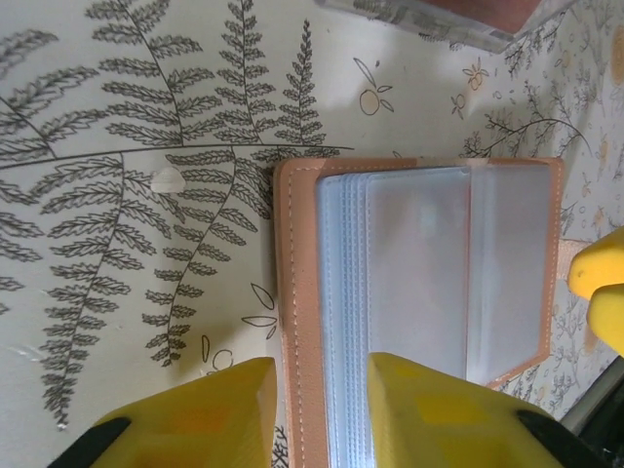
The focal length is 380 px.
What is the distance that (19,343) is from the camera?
0.233 feet

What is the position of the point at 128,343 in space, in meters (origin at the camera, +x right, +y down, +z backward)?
(-0.041, 0.024, -0.083)

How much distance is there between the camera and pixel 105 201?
77mm

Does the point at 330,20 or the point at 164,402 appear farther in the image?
the point at 330,20

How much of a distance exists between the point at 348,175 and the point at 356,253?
2.2 centimetres

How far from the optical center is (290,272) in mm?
101

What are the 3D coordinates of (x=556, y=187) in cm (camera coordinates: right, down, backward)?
(11.7, -2.3, -18.2)

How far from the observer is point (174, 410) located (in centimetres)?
6.9

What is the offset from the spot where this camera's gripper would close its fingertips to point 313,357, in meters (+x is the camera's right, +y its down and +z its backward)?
(-0.002, 0.000, -0.014)

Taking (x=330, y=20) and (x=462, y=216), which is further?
(x=462, y=216)

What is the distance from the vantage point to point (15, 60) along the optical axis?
6.6 centimetres

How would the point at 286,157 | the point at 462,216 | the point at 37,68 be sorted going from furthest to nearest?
the point at 462,216 → the point at 286,157 → the point at 37,68

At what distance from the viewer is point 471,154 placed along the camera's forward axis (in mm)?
160

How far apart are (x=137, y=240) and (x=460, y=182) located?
104 millimetres

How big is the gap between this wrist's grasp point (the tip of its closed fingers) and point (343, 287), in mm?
25

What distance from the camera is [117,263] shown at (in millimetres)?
80

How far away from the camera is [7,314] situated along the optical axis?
6.9 cm

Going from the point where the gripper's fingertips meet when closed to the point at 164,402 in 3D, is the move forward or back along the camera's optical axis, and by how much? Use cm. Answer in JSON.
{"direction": "back", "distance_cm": 2.4}

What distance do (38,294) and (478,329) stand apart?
0.151 meters

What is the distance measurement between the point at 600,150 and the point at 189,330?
0.297m

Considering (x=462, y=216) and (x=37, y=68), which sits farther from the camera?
(x=462, y=216)

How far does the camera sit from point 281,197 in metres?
0.097

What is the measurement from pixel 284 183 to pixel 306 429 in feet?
0.232

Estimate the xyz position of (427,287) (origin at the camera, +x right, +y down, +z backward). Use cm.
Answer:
(3.7, 1.7, -12.7)

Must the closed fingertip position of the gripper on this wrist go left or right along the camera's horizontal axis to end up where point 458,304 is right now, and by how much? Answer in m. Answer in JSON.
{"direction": "right", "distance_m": 0.051}

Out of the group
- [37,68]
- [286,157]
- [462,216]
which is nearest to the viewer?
[37,68]

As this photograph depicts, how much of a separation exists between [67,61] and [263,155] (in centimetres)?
4.5
